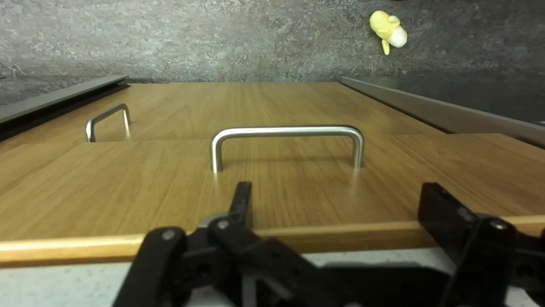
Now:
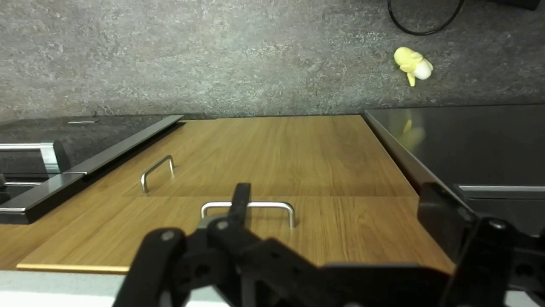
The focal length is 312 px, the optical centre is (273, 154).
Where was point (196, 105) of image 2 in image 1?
[141, 68]
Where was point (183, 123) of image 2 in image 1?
[127, 86]
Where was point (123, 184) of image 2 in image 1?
[55, 140]
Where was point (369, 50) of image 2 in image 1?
[344, 13]
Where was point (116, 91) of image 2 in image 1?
[29, 47]
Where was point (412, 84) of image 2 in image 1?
[386, 52]
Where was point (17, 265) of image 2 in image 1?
out of view
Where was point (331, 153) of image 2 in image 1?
[331, 109]
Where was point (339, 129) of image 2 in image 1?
[323, 92]
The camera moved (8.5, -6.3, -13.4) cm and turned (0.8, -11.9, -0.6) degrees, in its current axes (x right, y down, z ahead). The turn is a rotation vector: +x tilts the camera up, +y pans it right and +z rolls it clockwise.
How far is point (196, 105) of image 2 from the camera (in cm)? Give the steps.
Same point in image 1: (141, 68)
Lens distortion: small
Corrected for the turn = (141, 68) rotated by (-0.8, 11.9, 0.6) degrees = (213, 77)
Shift in y = 77 − 105 = -28 px
Pixels from centre = 77 − 154 = -77 px
Depth = (focal length × move down − pixels from centre × move ahead) / shift = (312 × (-6.3) − (-77) × (-13.4)) / (-28) = (-1965.6 − 1031.8) / (-28) = -2997.4 / (-28) = 107.0 cm
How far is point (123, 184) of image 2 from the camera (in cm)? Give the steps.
Same point in image 1: (55, 140)
Lens distortion: small
Corrected for the turn = (55, 140) rotated by (-0.8, 11.9, 0.6) degrees = (140, 144)
Shift in y = 144 − 184 = -40 px
Pixels from centre = 144 − 154 = -10 px
Depth = (focal length × move down − pixels from centre × move ahead) / shift = (312 × (-6.3) − (-10) × (-13.4)) / (-40) = (-1965.6 − 134) / (-40) = -2099.6 / (-40) = 52.5 cm
